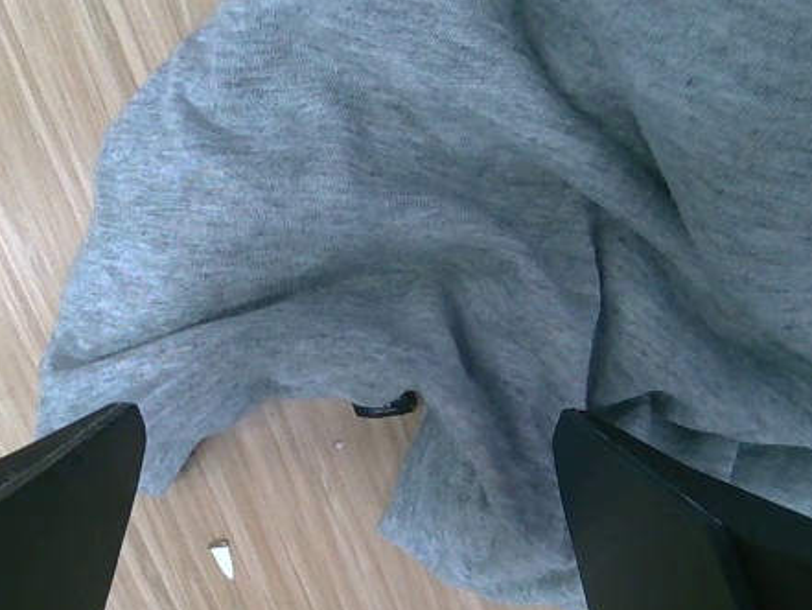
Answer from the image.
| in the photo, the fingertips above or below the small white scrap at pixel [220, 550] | above |
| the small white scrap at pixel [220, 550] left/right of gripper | left |
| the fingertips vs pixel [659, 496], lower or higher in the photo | higher |
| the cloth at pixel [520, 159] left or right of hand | right |
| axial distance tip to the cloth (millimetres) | 44 |
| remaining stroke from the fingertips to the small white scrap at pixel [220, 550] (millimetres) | 15 |
